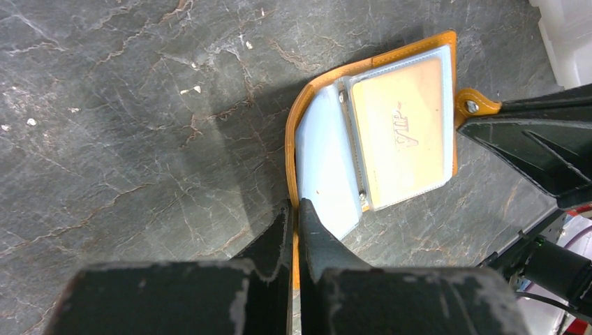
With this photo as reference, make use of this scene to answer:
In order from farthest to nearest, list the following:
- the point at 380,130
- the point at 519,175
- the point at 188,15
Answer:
the point at 519,175
the point at 380,130
the point at 188,15

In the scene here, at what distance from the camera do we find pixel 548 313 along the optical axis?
2.168 feet

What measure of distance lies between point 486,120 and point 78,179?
22.1cm

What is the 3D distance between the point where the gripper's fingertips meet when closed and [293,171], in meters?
0.023

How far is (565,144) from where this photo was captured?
0.588ft

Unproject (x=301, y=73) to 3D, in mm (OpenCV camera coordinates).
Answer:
(0, -50, 158)

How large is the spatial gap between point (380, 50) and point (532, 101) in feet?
0.320

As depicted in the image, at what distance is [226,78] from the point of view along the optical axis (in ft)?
0.458

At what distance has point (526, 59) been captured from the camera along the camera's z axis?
27.0 centimetres

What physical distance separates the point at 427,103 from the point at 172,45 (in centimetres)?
14.2

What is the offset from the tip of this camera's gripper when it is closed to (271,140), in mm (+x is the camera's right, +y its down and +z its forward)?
(-14, -33, 13)

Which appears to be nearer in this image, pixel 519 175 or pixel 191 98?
pixel 191 98

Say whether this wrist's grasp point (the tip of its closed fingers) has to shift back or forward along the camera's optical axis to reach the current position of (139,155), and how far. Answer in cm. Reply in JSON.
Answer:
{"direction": "back", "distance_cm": 1.8}

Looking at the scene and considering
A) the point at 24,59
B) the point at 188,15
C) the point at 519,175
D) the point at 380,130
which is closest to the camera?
the point at 24,59

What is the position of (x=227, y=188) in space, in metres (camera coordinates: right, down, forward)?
(-0.038, 0.010, 0.159)

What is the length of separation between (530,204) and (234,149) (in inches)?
16.59

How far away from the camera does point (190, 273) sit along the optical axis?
0.033m

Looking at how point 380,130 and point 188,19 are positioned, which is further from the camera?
point 380,130

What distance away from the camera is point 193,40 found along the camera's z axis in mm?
127

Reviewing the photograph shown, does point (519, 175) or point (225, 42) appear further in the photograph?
point (519, 175)

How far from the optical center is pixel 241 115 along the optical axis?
0.489 ft

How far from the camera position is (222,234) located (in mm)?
166

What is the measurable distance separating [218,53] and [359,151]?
0.096m

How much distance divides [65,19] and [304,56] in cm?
9.9

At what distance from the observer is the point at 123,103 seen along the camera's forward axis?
0.398 feet

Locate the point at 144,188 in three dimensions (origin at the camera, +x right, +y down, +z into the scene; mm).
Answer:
(-71, 9, 137)

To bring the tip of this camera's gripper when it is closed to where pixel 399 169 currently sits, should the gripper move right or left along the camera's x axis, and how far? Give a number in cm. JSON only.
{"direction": "right", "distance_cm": 6.6}
